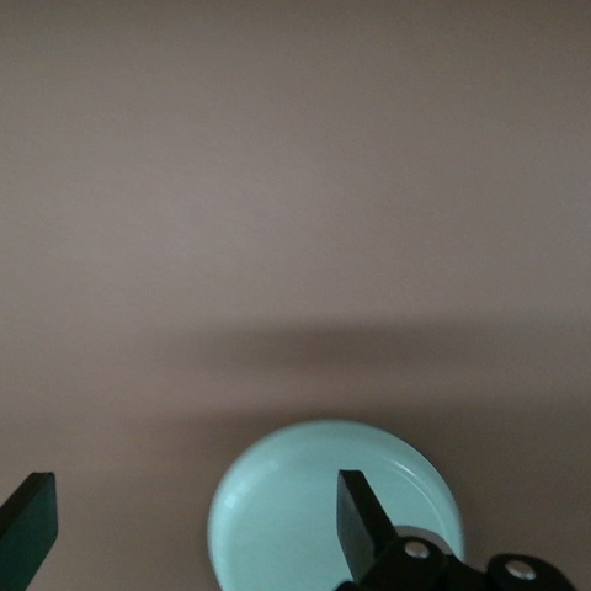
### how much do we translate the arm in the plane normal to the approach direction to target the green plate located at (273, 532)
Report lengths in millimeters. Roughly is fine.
In the wrist camera view, aligning the jaws with the green plate takes a move of 43 mm to the right and 114 mm down.

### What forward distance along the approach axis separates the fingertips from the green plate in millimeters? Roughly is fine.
In the gripper's forward direction, the gap from the tips to the green plate measures 158 mm.

